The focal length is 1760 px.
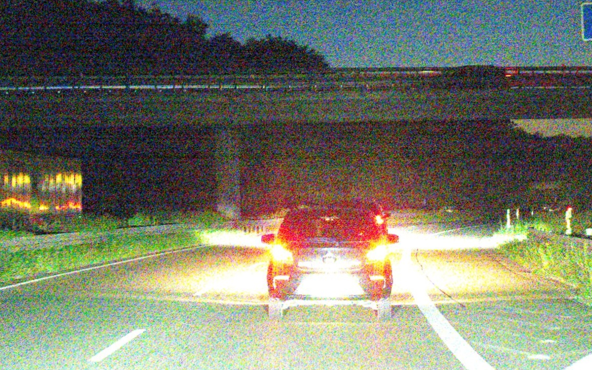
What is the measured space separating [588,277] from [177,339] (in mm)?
14645

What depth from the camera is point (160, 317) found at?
22.5 meters

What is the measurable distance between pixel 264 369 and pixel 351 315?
7398 mm

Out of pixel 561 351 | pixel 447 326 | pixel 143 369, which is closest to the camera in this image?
pixel 143 369

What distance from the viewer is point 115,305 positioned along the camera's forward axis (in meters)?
25.0

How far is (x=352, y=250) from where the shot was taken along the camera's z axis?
2162 cm

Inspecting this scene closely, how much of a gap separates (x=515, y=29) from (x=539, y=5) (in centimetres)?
70

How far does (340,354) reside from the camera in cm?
1756

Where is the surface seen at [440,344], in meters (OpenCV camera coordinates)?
(1.54, 1.70, 18.85)

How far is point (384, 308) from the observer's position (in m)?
21.9

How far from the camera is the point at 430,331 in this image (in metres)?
20.6

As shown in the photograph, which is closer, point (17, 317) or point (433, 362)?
point (433, 362)

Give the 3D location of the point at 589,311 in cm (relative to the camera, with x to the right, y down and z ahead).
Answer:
(409, 175, 2457)

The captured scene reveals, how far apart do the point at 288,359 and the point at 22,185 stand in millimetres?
53100

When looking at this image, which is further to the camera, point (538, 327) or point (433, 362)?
point (538, 327)

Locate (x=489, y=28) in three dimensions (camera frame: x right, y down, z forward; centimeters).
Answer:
(372, -299, 3404)

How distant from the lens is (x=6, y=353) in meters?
17.2

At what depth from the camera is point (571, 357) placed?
686 inches

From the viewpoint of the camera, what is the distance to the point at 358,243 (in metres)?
21.8

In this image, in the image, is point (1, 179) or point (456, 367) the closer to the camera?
point (456, 367)

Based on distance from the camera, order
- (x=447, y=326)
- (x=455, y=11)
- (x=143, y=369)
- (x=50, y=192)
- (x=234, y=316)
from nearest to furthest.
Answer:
(x=143, y=369) → (x=447, y=326) → (x=234, y=316) → (x=455, y=11) → (x=50, y=192)

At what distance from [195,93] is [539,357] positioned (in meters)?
61.1

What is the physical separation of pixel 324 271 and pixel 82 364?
6129mm
